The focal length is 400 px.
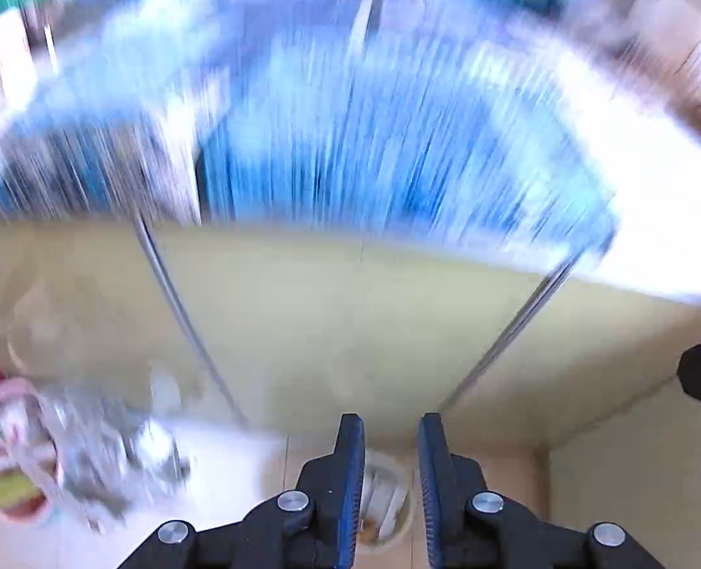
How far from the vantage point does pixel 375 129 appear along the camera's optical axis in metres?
0.219

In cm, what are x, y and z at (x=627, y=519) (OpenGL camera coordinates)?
(45.1, -38.0, -44.9)

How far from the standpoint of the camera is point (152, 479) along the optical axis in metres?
0.653

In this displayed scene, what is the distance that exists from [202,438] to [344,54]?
82.7 cm

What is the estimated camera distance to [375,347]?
17.08 inches

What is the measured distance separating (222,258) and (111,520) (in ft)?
2.519

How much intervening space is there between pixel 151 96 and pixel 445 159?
20.3 centimetres

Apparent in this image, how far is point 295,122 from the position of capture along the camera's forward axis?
0.714 feet

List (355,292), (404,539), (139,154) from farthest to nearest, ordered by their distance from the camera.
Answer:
(404,539) → (355,292) → (139,154)

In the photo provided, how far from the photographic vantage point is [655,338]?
35.9 centimetres

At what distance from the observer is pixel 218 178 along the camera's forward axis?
0.228 metres

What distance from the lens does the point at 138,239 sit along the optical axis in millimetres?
310

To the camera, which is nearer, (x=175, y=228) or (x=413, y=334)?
(x=175, y=228)

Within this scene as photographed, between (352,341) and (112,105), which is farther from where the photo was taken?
(352,341)

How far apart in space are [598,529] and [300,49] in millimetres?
290

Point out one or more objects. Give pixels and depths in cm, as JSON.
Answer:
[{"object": "small round bin", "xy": [389, 508], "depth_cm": 63.2}, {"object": "pale floor", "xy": [515, 472], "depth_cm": 76.7}]

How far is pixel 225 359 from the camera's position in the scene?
501 mm

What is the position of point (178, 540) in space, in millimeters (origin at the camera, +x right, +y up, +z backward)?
(-35, -48, -60)
